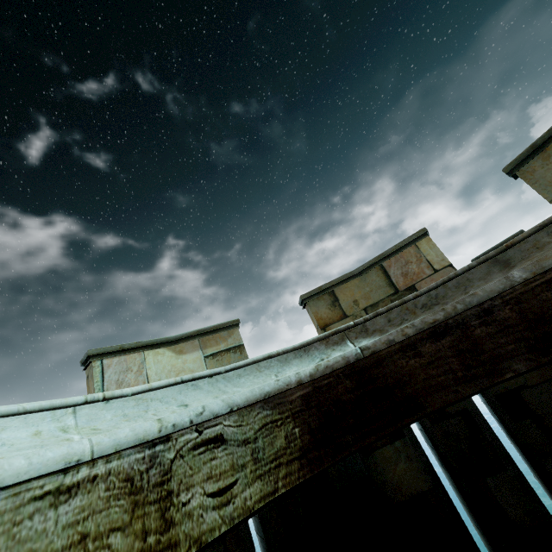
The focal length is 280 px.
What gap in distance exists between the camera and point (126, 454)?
1.04 metres

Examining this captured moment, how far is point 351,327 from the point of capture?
188cm

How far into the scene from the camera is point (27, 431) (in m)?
0.92

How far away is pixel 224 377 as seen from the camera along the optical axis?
1.55 meters

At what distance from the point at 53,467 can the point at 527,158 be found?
5.41 m

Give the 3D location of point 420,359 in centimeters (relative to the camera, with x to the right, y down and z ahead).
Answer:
(88, 51, 169)

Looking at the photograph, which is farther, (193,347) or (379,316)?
(193,347)

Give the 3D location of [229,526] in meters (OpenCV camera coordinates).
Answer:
(-0.19, 1.01, 1.11)

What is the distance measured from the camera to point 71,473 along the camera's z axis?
899 mm

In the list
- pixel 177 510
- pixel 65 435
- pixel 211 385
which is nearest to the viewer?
pixel 65 435

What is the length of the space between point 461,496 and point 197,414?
4.25 meters

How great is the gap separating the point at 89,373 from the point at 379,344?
12.9ft

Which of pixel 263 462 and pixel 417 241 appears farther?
pixel 417 241

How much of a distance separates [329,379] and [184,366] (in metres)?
3.10

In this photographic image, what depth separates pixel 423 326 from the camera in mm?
1705

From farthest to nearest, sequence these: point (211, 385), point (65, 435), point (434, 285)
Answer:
point (434, 285) → point (211, 385) → point (65, 435)

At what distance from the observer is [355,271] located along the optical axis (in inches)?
193

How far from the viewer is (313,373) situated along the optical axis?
162 centimetres

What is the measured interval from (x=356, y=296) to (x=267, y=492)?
3855 mm

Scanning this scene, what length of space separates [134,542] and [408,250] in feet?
15.7

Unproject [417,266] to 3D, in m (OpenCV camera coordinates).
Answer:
(2.30, -0.15, 4.50)

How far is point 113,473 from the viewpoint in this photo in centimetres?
98
